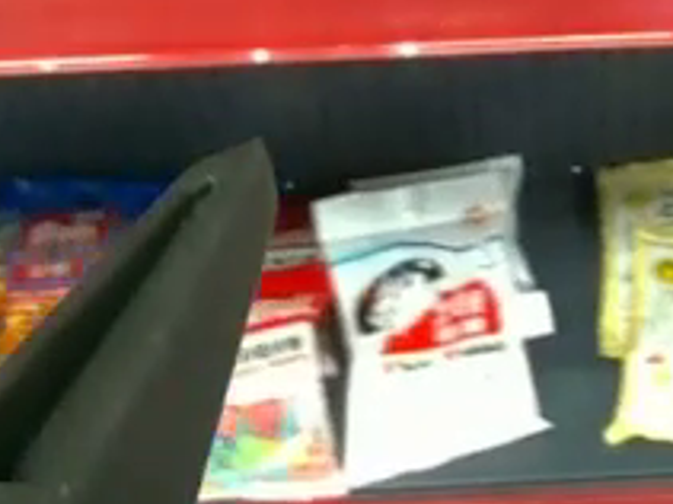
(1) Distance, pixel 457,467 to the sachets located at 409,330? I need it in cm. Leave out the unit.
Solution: 10.4
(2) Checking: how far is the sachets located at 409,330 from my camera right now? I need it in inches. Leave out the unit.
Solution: 29.8
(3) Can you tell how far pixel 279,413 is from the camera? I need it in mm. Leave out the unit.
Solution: 757
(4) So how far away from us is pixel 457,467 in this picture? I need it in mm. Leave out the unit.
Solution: 716
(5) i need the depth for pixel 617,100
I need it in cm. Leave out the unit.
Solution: 82.6
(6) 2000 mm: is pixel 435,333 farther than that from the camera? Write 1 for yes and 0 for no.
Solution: 0
